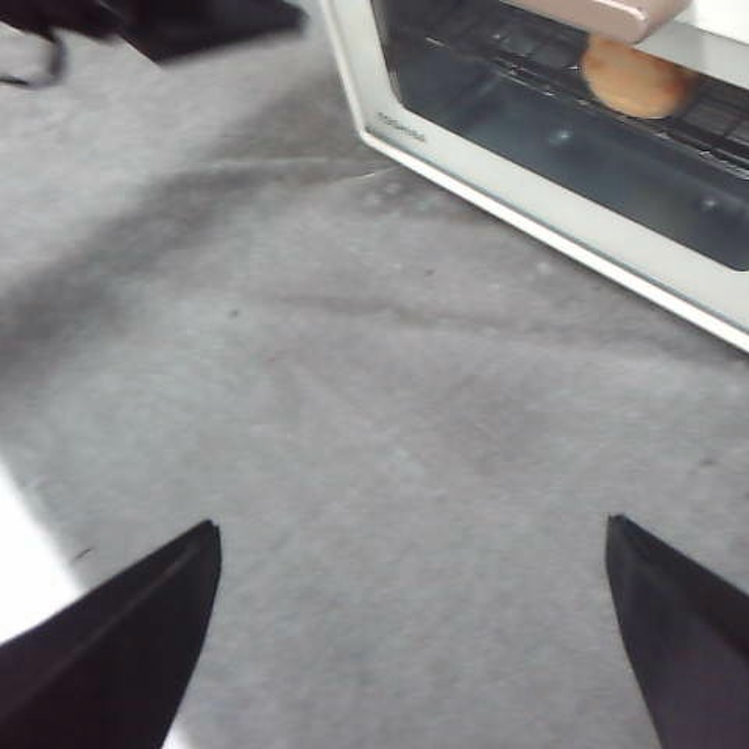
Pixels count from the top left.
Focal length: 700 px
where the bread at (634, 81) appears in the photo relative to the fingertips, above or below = above
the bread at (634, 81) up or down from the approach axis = up
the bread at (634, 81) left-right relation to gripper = right
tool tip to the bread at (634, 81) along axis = 251 millimetres
